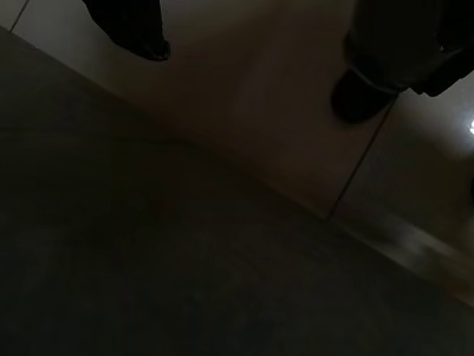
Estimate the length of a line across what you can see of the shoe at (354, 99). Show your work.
True size ~ 6.8 cm
Edges: (333, 89), (379, 112)
Apparent size = sqrt((379 - 333)**2 + (112 - 89)**2) = 51 px
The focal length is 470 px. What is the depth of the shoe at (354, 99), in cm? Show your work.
Depth = focal length * true size / apparent size = 470 * 6.8 / 51 = 62.7 cm
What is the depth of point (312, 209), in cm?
63.3
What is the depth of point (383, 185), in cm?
62.2
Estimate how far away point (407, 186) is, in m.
0.617
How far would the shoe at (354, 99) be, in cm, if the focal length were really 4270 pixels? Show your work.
Depth = focal length * true size / apparent size = 4270 * 6.8 / 51 = 569.3 cm
